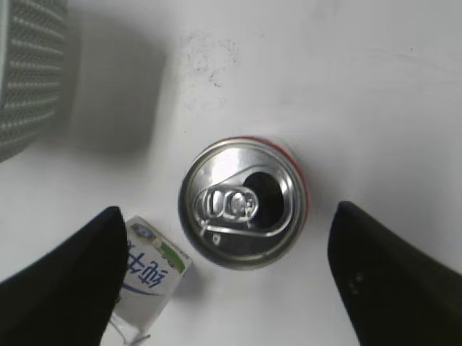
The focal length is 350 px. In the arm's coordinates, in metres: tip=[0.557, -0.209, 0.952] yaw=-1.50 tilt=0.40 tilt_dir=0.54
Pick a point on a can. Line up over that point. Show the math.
Can: pixel (242, 201)
Spot straight below the gripper: (237, 219)
Offset right in the image ≈ 0.001 m
Offset up in the image ≈ 0.007 m
Image right, in the arm's axes = (cos(yaw), sin(yaw)) = (cos(-1.50), sin(-1.50)) = (0.071, -0.997)
Image up, in the arm's axes = (-sin(yaw), cos(yaw)) = (0.997, 0.071)
Move = offset right × image right + offset up × image up = 0.001 × (0.071, -0.997) + 0.007 × (0.997, 0.071) = (0.007, -0.001) m
New position = tip + move = (0.557, -0.209) + (0.007, -0.001) = (0.564, -0.210) m
Length of the move = √(0.007² + (-0.001)²) = 0.007 m
Already lined up (within 0.02 m)? 0.007 < 0.02, so yes
